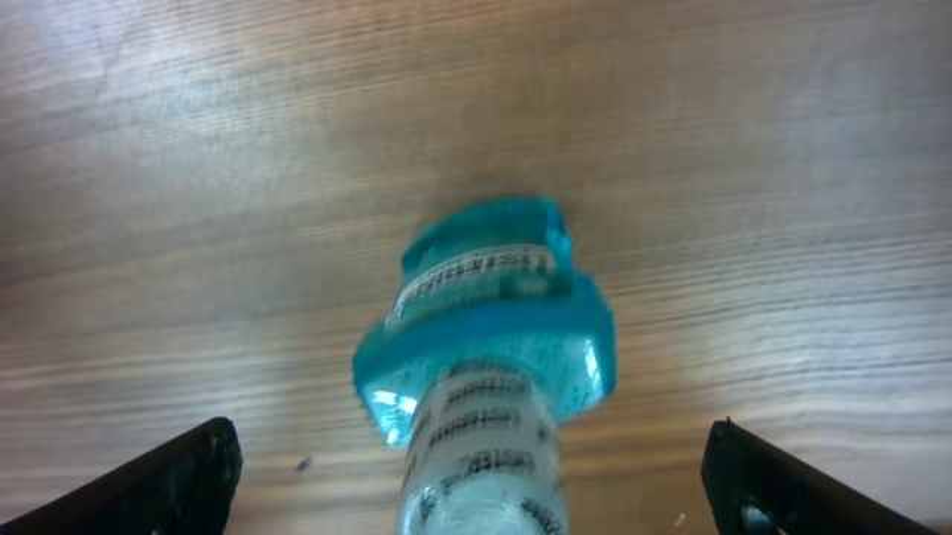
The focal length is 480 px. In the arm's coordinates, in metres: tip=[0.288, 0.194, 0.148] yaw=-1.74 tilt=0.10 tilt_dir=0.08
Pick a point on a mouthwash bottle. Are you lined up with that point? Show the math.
Mouthwash bottle: pixel (484, 361)
Going straight down, the gripper lands at: (473, 381)
Error right in the picture ≈ 0.003 m
Error up in the picture ≈ 0.001 m
Picture right, in the arm's axes = (cos(yaw), sin(yaw)) = (cos(-1.74), sin(-1.74)) = (-0.168, -0.986)
Picture up, in the arm's axes = (-sin(yaw), cos(yaw)) = (0.986, -0.168)
Move = error right × picture right + error up × picture up = 0.003 × (-0.168, -0.986) + 0.001 × (0.986, -0.168) = (0.000, -0.003) m
Target = tip + move = (0.288, 0.194) + (0.000, -0.003) = (0.288, 0.191) m
Length of the move = √(0.000² + (-0.003)²) = 0.003 m
Lined up (within 0.02 m)? 0.003 < 0.02, so yes
